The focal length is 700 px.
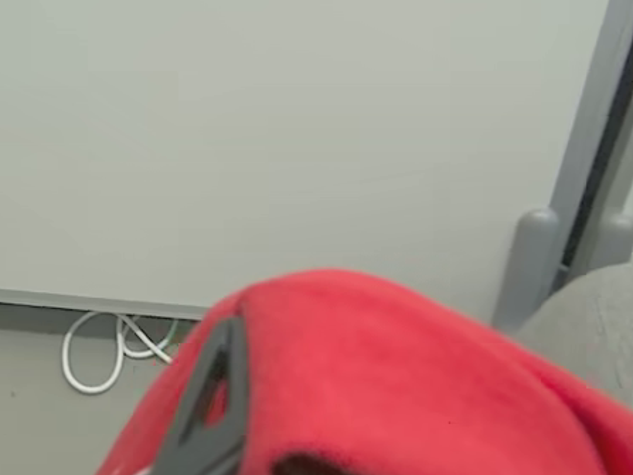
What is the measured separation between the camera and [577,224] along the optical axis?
0.756m

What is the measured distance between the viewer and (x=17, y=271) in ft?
2.641

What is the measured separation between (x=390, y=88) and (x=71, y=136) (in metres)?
0.326

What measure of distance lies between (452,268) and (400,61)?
9.30 inches

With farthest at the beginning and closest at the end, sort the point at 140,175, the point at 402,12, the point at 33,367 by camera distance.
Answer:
the point at 33,367 > the point at 140,175 > the point at 402,12

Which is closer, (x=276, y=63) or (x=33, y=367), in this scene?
(x=276, y=63)

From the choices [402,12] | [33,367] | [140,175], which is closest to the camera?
[402,12]

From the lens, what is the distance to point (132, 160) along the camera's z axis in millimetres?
722

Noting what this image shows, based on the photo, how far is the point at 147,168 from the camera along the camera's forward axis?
727 mm

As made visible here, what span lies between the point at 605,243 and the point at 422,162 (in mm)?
212

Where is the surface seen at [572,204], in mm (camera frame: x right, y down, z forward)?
(258, -32, 728)

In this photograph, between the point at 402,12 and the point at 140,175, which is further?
the point at 140,175

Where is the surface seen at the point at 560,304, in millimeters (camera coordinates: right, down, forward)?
(162, 45, 475)

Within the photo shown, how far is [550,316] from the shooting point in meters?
0.471

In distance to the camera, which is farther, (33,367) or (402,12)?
(33,367)

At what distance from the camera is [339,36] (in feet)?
2.133

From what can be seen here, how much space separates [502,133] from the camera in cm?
69.0

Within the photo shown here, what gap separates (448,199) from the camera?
28.64 inches

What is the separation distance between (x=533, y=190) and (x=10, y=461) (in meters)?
0.609

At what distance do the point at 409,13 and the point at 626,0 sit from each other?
0.597 feet

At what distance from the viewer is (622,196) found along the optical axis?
71.9 cm

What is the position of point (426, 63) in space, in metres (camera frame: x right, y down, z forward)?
(0.099, -0.158, 0.659)

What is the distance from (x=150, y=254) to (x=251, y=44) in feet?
0.871
